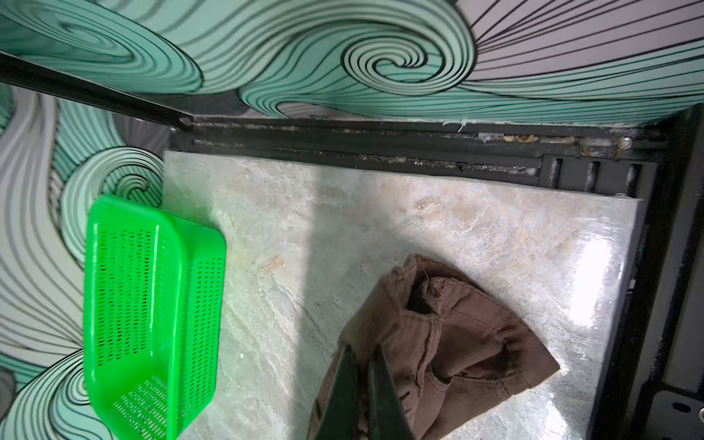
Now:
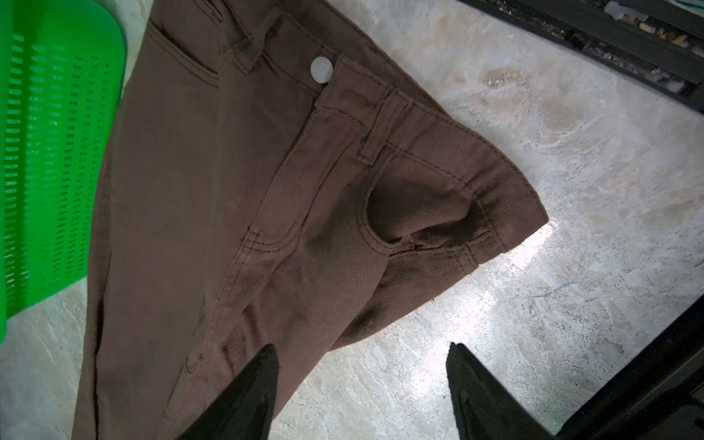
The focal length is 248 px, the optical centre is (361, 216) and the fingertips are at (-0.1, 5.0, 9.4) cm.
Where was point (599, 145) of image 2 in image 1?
[495, 222]
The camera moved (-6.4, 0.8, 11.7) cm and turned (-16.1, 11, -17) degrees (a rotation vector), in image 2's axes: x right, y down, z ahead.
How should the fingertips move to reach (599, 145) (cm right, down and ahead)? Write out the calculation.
In image 1: (495, 222)
Lens distortion: small
With the camera's turn undone = (495, 222) rotated by (16.1, -11, 17) degrees = (443, 184)
Parallax in x = 443 - 599 = -156 px
Pixels from centre = 443 - 361 = 82 px
Depth = (focal length * move right - pixels from centre * move ahead) / parallax = (248 * (-6.4) - 82 * 11.7) / (-156) = (-1587.2 - 959.4) / (-156) = -2546.6 / (-156) = 16.3 cm
Right of the camera: about 15.7 cm
Down from the camera: about -4.5 cm
From the fingertips = (right, down, depth) - fingertips = (15.7, -4.5, 16.3) - (-0.1, 5.0, 9.4) = (15.8, -9.5, 6.9) cm
If I closed now, would that point be between the fingertips? no
